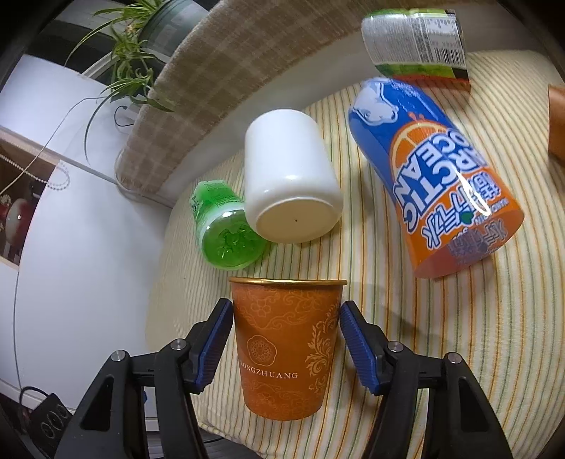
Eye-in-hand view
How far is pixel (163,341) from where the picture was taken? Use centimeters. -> It's roughly 32.2 cm from the lens.
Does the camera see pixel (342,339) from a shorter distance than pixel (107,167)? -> yes
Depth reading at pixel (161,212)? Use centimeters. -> About 54.8 cm.
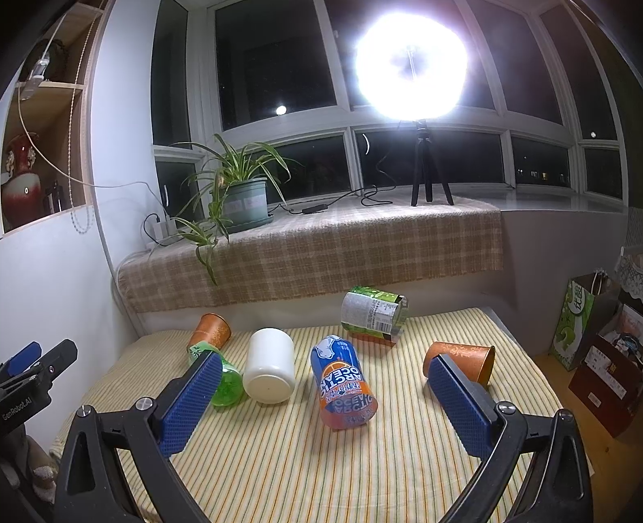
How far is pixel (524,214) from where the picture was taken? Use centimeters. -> It's roughly 40.5 cm from the lens.
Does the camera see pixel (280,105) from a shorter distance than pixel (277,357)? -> no
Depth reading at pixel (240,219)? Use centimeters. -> About 57.9 cm.
